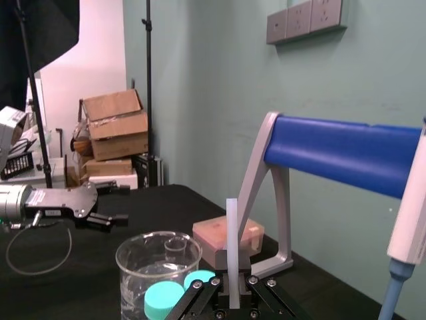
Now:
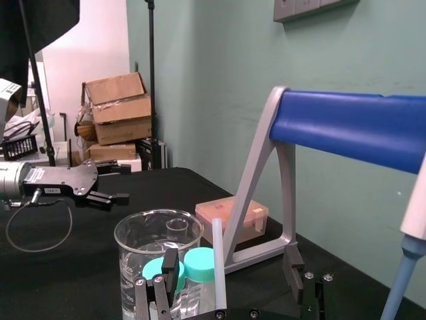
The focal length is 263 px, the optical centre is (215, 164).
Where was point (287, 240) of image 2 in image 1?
[283, 258]
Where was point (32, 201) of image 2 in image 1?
[34, 223]
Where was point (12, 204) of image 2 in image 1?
[12, 226]
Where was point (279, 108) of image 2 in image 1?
[273, 133]
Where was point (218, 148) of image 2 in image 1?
[214, 164]
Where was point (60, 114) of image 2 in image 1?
[56, 129]
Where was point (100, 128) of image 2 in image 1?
[96, 144]
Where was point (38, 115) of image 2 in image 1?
[36, 131]
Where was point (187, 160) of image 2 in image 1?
[183, 175]
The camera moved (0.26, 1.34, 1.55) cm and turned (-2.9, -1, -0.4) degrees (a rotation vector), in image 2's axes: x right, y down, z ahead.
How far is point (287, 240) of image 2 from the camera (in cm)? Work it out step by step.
In image 1: (283, 258)
Lens distortion: small
Corrected for the turn = (283, 258) rotated by (2.9, 1, 0.4) degrees = (286, 244)
Shift in y = 244 - 240 = 4 px, too small to triangulate
Estimated depth ≈ 46.2 cm
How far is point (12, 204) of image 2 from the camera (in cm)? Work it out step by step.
In image 1: (12, 226)
Lens distortion: small
Corrected for the turn = (12, 226) rotated by (2.9, 1, 0.4) degrees = (21, 210)
Shift in x = 21 - 12 = 9 px, too small to triangulate
Estimated depth ≈ 40.4 cm
